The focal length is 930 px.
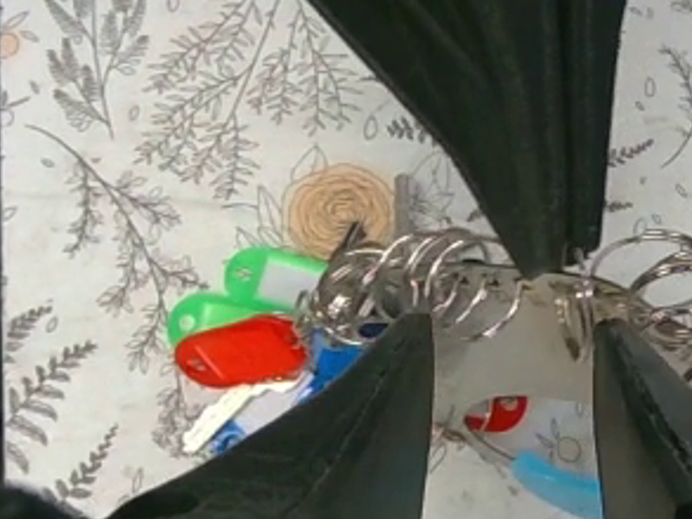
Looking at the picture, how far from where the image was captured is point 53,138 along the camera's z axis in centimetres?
34.4

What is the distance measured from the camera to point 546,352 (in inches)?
6.87

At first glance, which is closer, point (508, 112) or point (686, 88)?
point (508, 112)

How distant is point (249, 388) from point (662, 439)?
230 mm

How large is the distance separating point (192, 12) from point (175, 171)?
0.064 m

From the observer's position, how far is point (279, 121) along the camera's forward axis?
34.2cm

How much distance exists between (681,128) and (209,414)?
198 millimetres

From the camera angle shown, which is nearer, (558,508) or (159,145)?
(558,508)

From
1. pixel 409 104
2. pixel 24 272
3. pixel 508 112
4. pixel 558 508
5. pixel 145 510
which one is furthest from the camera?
pixel 24 272

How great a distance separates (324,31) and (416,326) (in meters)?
0.233

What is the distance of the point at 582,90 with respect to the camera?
5.77 inches

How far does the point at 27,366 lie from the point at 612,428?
9.65 inches

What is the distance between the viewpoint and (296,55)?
350mm

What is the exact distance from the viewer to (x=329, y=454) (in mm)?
91

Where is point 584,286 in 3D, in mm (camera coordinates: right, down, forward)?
(43, 5, 164)

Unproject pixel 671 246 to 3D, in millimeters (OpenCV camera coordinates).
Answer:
(118, -4, 323)

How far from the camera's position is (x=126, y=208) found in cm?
33.5

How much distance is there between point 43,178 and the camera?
0.340m

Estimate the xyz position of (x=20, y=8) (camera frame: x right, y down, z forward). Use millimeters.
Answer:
(-117, -92, 360)

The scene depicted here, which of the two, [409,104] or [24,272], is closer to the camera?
[409,104]

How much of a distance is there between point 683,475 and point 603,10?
85 mm

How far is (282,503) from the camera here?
78mm

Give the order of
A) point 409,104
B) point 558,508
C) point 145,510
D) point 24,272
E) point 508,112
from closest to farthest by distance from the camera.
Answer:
point 145,510, point 508,112, point 409,104, point 558,508, point 24,272
